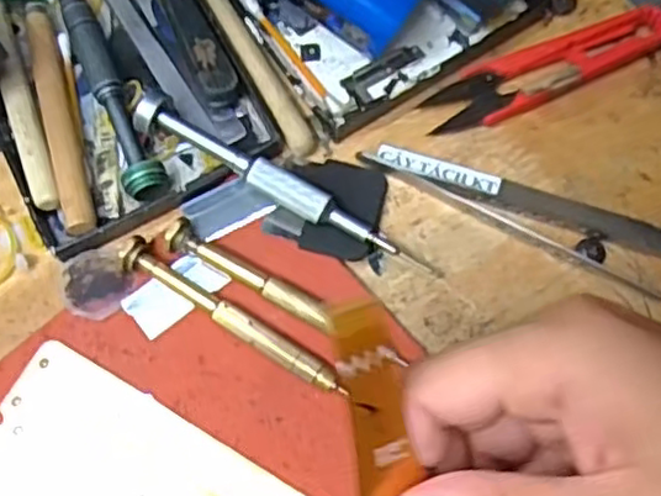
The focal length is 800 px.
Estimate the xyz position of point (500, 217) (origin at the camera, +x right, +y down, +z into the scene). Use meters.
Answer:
(0.064, -0.011, 0.305)

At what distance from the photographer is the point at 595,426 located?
19.7 centimetres

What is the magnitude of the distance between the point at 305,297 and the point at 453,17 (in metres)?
0.133

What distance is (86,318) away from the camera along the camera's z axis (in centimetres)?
29.2

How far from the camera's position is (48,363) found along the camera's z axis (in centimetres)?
28.9

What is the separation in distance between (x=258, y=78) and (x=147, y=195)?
0.210 feet

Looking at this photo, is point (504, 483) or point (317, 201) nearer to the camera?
point (504, 483)

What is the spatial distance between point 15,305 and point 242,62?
0.129 m

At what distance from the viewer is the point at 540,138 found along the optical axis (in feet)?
1.036

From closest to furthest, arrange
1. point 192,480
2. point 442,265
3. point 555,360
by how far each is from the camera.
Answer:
1. point 555,360
2. point 192,480
3. point 442,265

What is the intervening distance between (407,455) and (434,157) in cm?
13.3

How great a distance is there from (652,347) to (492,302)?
4.13 inches

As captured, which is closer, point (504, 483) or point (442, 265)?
point (504, 483)

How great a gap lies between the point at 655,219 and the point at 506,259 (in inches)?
2.28

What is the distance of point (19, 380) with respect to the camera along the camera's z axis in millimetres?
287

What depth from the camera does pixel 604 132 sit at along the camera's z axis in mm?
315

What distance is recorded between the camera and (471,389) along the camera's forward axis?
21.1 centimetres

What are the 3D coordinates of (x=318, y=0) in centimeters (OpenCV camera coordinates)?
(-0.4, -9.2, 30.0)

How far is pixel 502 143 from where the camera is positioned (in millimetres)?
316

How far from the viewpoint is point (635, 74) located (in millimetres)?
321

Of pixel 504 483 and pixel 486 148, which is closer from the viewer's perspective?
pixel 504 483

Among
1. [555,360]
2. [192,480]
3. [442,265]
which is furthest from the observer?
[442,265]

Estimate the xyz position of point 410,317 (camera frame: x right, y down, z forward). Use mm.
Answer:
(29, 26, 296)
